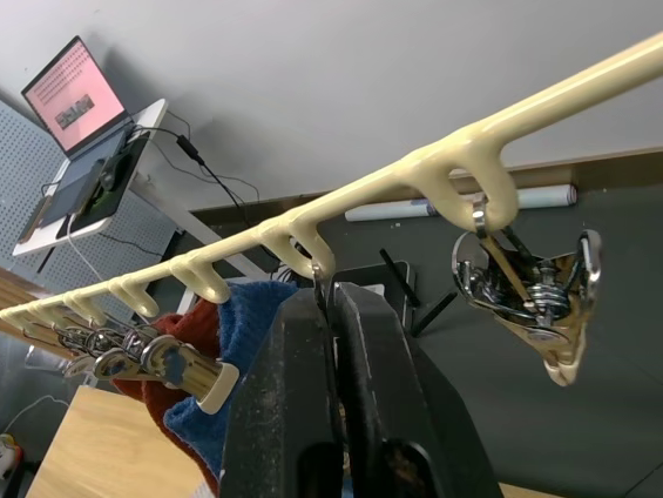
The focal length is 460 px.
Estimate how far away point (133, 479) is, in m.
0.47
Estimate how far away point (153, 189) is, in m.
1.12
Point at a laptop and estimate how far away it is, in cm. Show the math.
Location: (72, 98)
Edges: (68, 43), (89, 191)
Size in pixels = √((89 - 68)² + (191 - 43)²) = 149 px
Physical size ≈ 37.4 cm
Depth = focal length · physical size / size in pixels = 460 · 37.4 / 149 = 115.5 cm
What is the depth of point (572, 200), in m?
1.05
